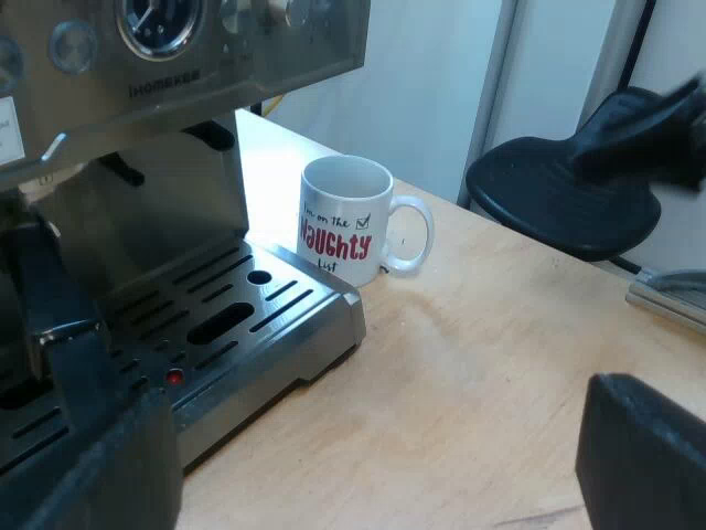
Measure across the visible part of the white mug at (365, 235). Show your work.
Actual size ≈ 11.3 cm
Edges: (362, 285), (370, 161)
Size in the image = √((370 - 362)² + (285 - 161)²) = 124 px
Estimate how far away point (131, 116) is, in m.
0.291
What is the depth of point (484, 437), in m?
0.482
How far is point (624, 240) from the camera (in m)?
1.065
